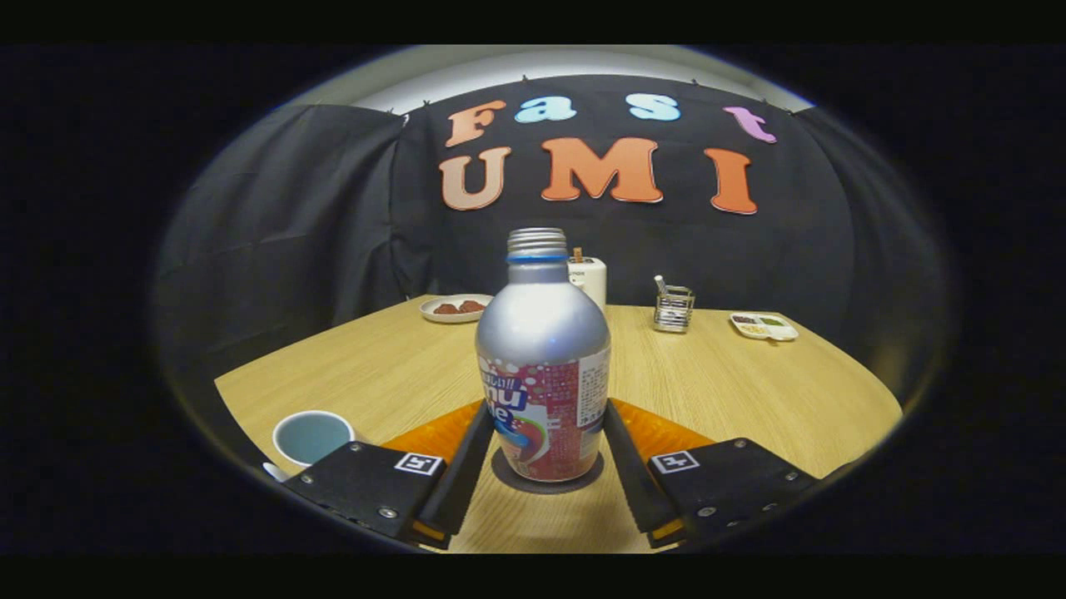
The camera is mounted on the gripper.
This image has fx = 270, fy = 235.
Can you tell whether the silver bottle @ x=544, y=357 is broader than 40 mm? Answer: Yes
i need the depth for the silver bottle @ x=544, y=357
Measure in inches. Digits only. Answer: 4.3
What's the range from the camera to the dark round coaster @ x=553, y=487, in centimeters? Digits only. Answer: 16.0
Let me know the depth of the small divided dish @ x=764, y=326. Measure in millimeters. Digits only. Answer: 433
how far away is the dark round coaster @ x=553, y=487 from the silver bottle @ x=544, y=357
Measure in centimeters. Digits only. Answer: 15.0
